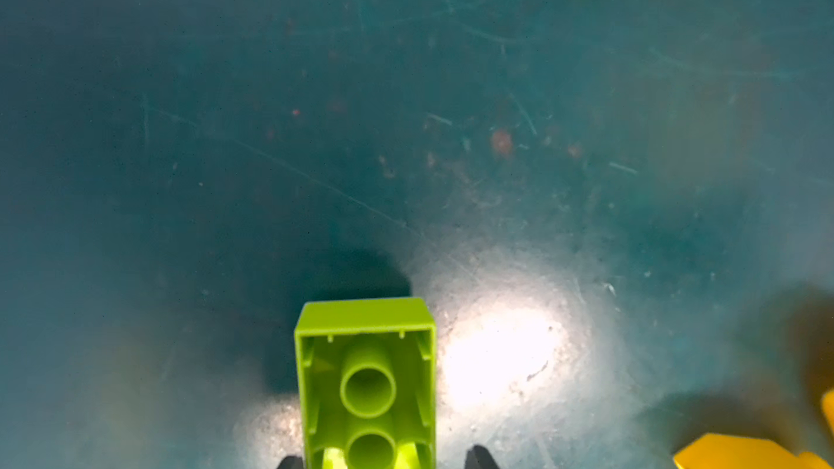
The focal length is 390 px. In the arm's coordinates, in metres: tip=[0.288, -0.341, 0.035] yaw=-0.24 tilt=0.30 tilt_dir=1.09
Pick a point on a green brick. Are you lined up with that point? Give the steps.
Green brick: at (366, 340)
Where the gripper would land: (379, 449)
Error right in the image: about -0.003 m
Error up in the image: about 0.023 m
Image right, in the arm's axes = (cos(yaw), sin(yaw)) = (cos(-0.24), sin(-0.24)) = (0.971, -0.238)
Image up, in the arm's axes = (-sin(yaw), cos(yaw)) = (0.238, 0.971)
Move = error right * image right + error up * image up = -0.003 * (0.971, -0.238) + 0.023 * (0.238, 0.971) = (0.003, 0.023) m
Target = tip + move = (0.288, -0.341) + (0.003, 0.023) = (0.291, -0.318) m
Distance to move = sqrt(0.003^2 + 0.023^2) = 0.023 m
Lined up (within 0.02 m)? 0.023 >= 0.02, so no
